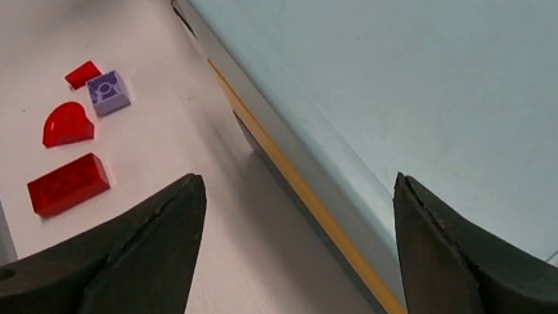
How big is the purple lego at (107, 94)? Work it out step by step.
Actual size ≈ 3.9 cm
Edge pixels: (100, 75), (114, 110)
Size in the image = √((114 - 100)² + (110 - 75)²) = 38 px
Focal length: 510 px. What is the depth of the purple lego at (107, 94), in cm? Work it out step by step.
Depth = focal length · actual size / size in the image = 510 · 3.9 / 38 = 52.3 cm
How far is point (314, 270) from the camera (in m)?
0.423
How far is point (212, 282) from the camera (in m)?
0.426
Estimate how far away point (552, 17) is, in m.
0.237
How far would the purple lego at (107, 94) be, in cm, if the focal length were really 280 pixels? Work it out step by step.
Depth = focal length · actual size / size in the image = 280 · 3.9 / 38 = 28.7 cm
